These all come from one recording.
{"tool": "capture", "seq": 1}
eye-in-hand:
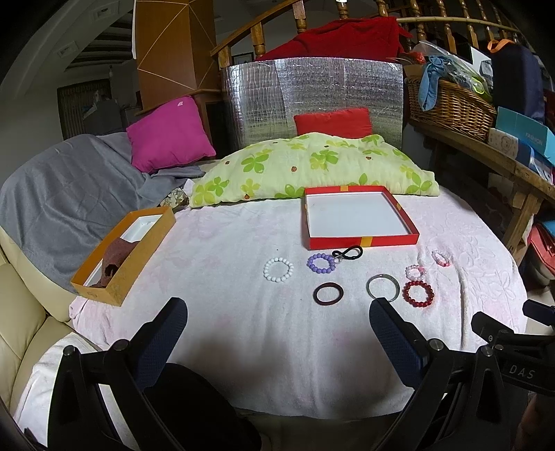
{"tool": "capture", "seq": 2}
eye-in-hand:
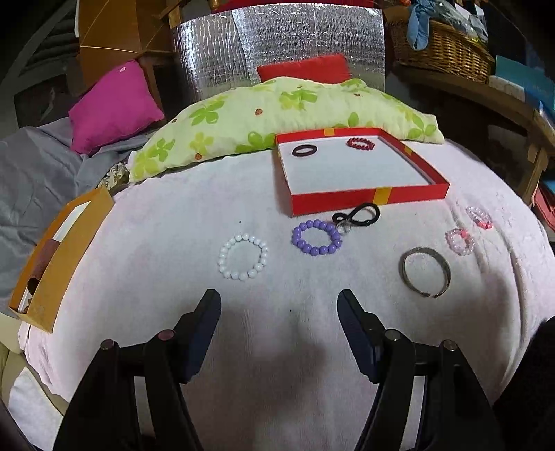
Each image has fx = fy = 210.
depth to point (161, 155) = 17.7 inches
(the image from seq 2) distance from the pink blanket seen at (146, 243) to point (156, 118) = 23.3 inches
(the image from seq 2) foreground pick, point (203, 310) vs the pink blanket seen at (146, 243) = point (203, 310)
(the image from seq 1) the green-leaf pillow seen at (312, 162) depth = 25.6 inches
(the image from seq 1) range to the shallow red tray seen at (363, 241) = 17.2 inches
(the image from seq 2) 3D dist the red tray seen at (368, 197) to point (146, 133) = 30.5 inches
